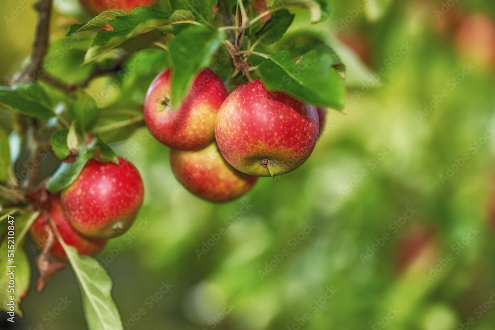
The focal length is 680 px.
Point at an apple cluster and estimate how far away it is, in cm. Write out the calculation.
Location: (229, 133)
Edge pixels: (146, 124), (316, 141)
Apparent size = √((316 - 146)² + (141 - 124)²) = 171 px
Physical size ≈ 12.1 cm
Distance = focal length × physical size / apparent size = 680 × 12.1 / 171 = 48.1 cm
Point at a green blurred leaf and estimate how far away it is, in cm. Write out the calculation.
Location: (131, 28)
Edge pixels: (86, 52), (187, 11)
Apparent size = √((187 - 86)² + (52 - 11)²) = 109 px
Physical size ≈ 7.1 cm
Distance = focal length × physical size / apparent size = 680 × 7.1 / 109 = 44.3 cm
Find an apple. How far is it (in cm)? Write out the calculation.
Location: (265, 130)
Edge pixels: (217, 119), (316, 141)
Apparent size = √((316 - 217)² + (141 - 119)²) = 101 px
Physical size ≈ 6.7 cm
Distance = focal length × physical size / apparent size = 680 × 6.7 / 101 = 45.1 cm
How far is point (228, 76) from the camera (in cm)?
53.4
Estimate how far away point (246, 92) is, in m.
0.45
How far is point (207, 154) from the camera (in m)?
0.54
